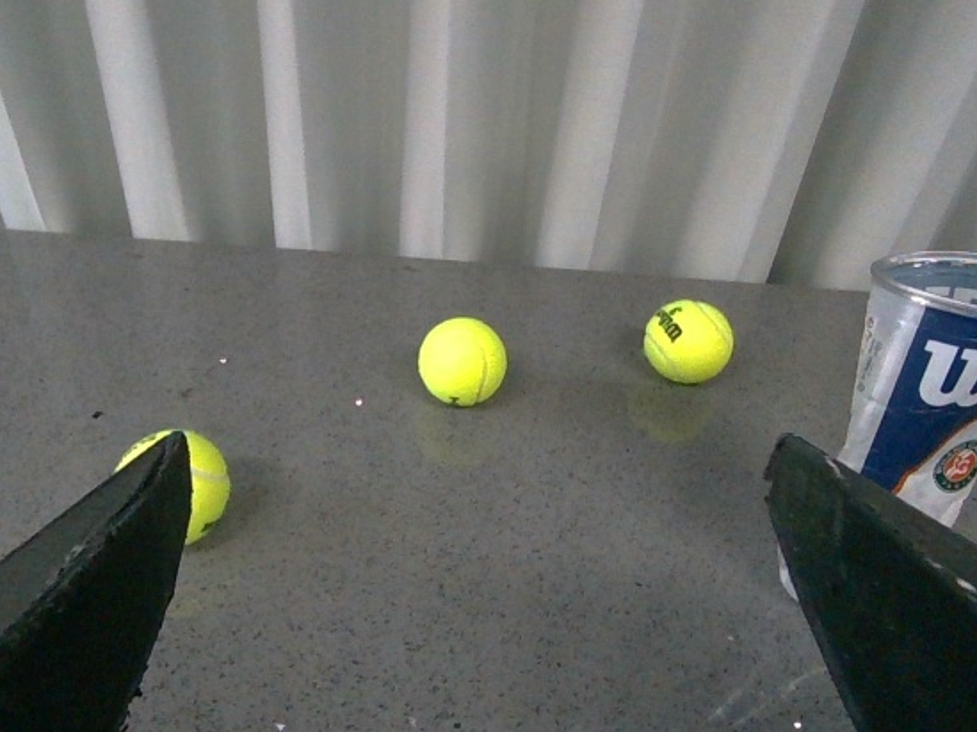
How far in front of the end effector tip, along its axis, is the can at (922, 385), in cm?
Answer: 18.3 cm
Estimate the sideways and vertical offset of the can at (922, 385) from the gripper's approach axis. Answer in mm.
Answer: 225 mm right, then 118 mm down
